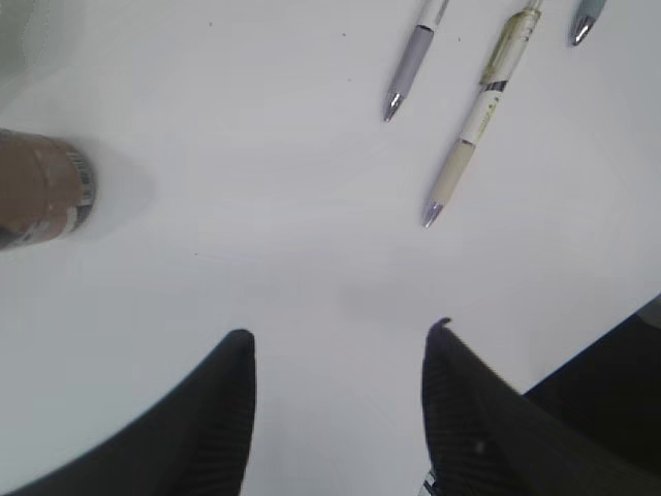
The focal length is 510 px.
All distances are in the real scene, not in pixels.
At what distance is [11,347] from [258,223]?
0.166 m

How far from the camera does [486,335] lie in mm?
320

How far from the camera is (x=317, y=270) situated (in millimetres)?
311

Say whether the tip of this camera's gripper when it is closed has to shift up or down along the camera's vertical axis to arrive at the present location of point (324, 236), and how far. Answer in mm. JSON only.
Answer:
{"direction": "up", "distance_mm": 29}

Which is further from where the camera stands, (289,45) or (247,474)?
(247,474)

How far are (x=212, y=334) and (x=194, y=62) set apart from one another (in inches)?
6.37

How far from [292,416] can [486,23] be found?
26.5 cm

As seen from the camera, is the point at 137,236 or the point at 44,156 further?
the point at 137,236

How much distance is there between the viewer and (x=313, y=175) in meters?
0.304

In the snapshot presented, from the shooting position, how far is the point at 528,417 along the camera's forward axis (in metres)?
0.081

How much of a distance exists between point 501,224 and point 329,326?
4.82 inches

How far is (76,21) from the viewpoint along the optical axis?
29.1 centimetres

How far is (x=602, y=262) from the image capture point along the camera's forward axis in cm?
31.8

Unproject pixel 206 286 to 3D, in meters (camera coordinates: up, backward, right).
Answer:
(-0.034, -0.309, -0.076)

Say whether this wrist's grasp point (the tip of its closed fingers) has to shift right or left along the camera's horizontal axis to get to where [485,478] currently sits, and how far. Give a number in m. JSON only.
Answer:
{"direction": "right", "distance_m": 0.021}

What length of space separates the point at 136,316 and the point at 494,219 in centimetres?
22.5

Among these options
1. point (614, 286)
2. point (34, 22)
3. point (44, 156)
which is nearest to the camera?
point (44, 156)

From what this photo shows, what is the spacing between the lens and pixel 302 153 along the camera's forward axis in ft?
0.993

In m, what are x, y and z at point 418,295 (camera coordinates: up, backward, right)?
(-0.040, -0.315, 0.054)

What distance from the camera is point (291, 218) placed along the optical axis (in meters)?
0.307

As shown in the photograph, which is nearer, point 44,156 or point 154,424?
point 154,424

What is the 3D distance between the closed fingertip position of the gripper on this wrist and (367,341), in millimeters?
201

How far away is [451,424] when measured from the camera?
0.318ft

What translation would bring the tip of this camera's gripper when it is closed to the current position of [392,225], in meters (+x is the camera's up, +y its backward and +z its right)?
(0.035, -0.189, 0.036)

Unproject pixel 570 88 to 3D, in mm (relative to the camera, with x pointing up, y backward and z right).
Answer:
(85, -306, 143)

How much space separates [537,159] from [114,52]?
0.256 meters

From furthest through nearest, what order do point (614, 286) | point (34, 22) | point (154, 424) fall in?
point (614, 286) > point (34, 22) > point (154, 424)
